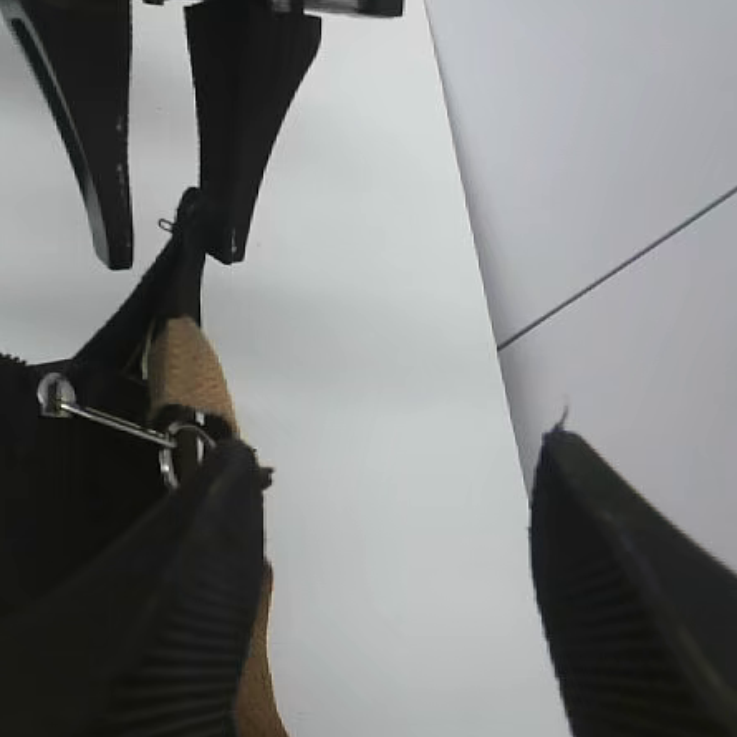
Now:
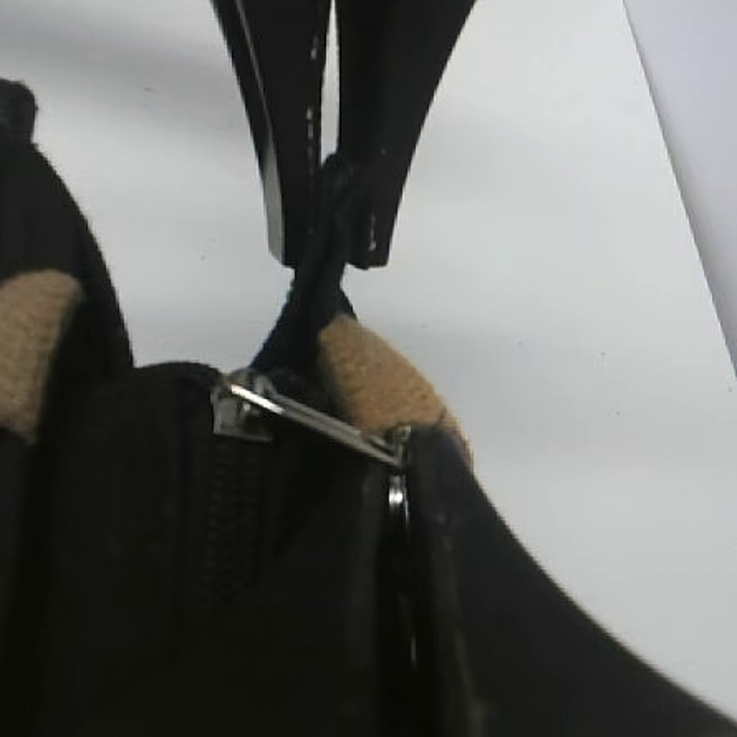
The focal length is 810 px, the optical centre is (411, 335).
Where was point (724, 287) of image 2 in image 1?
[493, 258]
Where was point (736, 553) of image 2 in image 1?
[478, 474]
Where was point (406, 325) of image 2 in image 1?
[214, 285]
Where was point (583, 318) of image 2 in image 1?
[370, 283]
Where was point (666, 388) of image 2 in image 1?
[435, 342]
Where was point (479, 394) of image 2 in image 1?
[275, 346]
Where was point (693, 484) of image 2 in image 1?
[449, 420]
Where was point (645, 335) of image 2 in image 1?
[421, 298]
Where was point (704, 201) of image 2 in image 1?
[483, 184]
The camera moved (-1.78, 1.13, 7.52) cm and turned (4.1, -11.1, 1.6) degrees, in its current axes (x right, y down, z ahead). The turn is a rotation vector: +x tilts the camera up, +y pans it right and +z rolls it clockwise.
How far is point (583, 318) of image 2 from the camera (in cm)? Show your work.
Match in image 1: (370, 283)
Lens distortion: small
With the camera's turn undone = (370, 283) rotated by (-4.1, 11.1, -1.6) degrees = (527, 340)
Shift in x = 527 − 583 = -56 px
Pixels from centre = 527 − 411 = 116 px
Depth = (focal length × move right − pixels from centre × move ahead) / shift = (810 × (-1.78) − 116 × 7.52) / (-56) = (-1441.8 − 872.32) / (-56) = -2314.12 / (-56) = 41.3 cm
